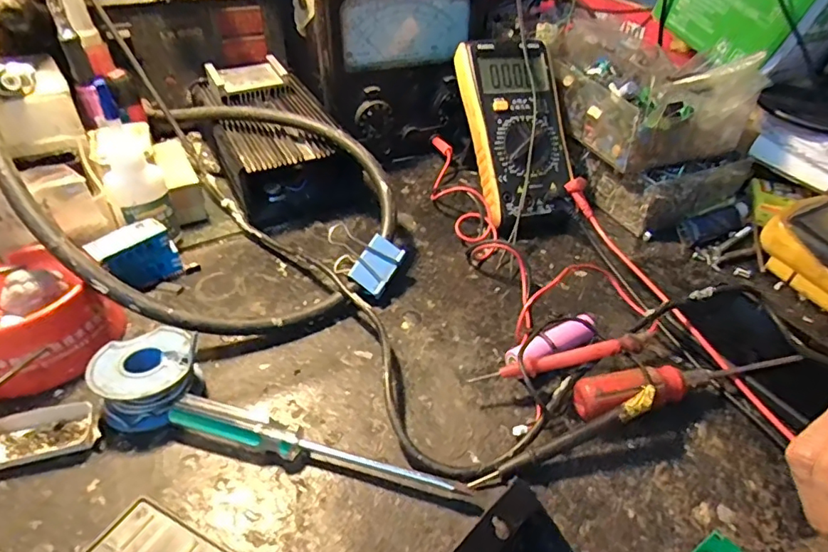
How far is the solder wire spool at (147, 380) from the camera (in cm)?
29.4
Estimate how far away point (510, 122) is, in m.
0.446
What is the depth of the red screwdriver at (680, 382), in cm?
31.7
